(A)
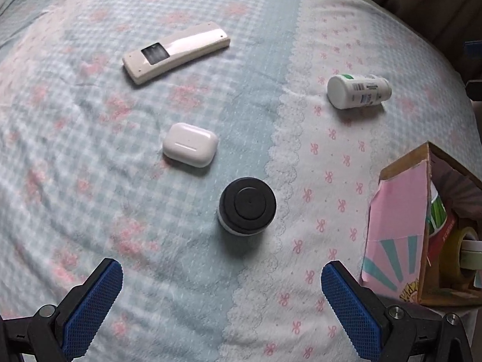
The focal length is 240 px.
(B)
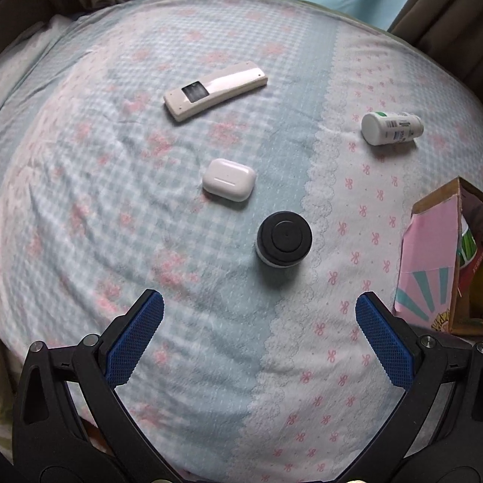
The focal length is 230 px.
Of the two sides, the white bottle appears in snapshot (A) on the right.
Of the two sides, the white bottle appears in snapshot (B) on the right.
